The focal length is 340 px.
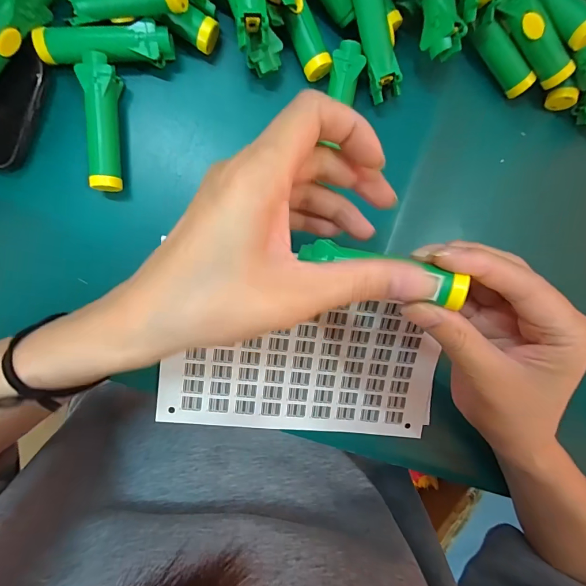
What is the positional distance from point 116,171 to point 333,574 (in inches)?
11.44

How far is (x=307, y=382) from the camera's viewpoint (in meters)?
0.262

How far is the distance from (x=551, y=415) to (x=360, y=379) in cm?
12.1

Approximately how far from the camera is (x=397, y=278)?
14.6 centimetres

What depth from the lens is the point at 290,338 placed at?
253 mm

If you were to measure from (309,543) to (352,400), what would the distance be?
10.0 cm

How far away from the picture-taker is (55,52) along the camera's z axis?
0.702 ft

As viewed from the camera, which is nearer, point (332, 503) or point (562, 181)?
point (332, 503)

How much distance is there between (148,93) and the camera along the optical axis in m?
0.240

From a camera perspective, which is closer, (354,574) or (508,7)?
(354,574)

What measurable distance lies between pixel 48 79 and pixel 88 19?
0.046 m

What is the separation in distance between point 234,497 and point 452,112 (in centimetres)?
36.3

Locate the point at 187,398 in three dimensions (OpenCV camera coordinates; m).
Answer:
(-0.080, 0.080, 0.253)

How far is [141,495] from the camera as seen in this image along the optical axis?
11.01 inches

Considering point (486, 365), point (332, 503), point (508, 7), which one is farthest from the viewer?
point (332, 503)

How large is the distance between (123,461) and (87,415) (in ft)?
0.213

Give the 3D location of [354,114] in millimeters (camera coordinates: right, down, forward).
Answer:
(27, -79, 154)

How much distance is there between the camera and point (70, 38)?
213mm

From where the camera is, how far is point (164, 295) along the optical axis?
13.4cm

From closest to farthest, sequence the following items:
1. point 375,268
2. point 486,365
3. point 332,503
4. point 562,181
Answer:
point 375,268 → point 486,365 → point 332,503 → point 562,181

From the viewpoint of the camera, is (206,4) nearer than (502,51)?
Yes

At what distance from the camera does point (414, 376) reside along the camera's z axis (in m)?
0.267

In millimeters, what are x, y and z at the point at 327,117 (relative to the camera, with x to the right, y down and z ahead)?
(15, -75, 148)
